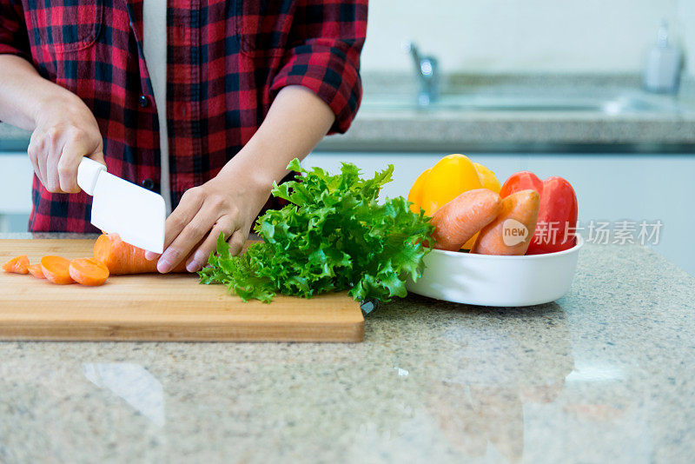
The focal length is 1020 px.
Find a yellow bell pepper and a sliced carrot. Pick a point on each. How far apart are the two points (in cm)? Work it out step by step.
Yellow bell pepper: pixel (450, 184), depth: about 113.3 cm
Sliced carrot: pixel (125, 256), depth: about 116.7 cm
Gap across the image: about 37.8 cm
Depth gap = 116.7 - 113.3 = 3.4 cm
Straight-line distance = sqrt(gap across the image^2 + depth gap^2) = sqrt(37.8^2 + 3.4^2) = 38.0 cm
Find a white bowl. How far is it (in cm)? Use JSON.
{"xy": [496, 278], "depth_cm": 108.3}
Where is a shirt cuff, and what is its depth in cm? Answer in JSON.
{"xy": [325, 77], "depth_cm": 138.2}
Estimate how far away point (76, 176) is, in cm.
119.0
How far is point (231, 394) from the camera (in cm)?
94.1
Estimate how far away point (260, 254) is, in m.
1.125
